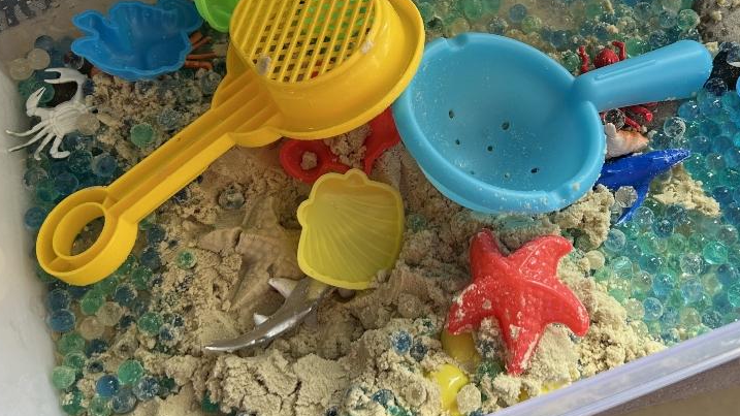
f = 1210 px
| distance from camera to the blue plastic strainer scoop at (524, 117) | 61 centimeters |
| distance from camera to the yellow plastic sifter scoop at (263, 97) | 59 centimeters |
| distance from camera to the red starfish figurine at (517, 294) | 55 centimeters |
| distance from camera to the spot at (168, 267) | 59 centimeters |
